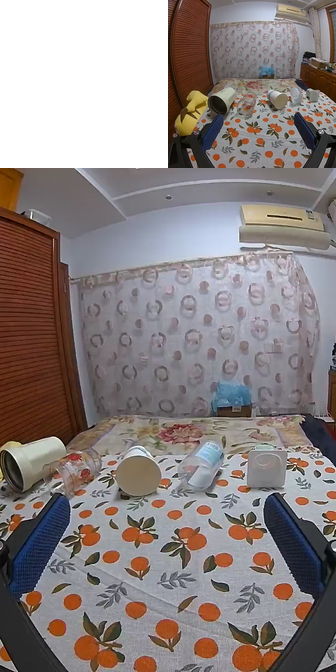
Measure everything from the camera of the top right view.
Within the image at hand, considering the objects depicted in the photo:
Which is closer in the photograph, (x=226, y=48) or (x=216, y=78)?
(x=226, y=48)

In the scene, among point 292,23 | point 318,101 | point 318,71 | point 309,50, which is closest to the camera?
point 318,101

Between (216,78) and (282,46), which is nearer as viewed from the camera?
(282,46)

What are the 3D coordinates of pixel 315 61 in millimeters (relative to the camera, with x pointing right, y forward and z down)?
(1384, 1502, -529)

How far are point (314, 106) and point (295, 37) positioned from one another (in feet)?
7.27

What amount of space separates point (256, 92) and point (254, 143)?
90.8cm

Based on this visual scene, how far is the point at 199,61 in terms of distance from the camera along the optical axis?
0.95m

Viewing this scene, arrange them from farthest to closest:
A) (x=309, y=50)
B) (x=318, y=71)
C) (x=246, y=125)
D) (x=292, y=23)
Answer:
(x=309, y=50), (x=292, y=23), (x=318, y=71), (x=246, y=125)

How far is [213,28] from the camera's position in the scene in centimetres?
181.8

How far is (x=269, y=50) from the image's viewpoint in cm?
206.2

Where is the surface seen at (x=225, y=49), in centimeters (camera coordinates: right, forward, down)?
(-69.8, 204.0, -89.0)

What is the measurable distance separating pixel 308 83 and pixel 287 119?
6.449 feet

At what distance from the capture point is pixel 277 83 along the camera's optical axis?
1374mm

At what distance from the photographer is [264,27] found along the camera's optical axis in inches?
72.82

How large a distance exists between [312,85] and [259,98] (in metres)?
1.80

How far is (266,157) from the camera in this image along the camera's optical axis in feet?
0.51

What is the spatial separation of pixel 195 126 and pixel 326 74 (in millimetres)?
1869

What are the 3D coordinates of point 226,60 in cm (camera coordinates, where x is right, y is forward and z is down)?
(-66.3, 213.4, -61.6)

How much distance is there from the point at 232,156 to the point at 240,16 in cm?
252.6

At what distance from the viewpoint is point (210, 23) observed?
1.79 m

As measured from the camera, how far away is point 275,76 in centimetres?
224.7

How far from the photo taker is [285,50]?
200.8 centimetres

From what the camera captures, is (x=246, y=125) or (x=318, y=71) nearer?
(x=246, y=125)
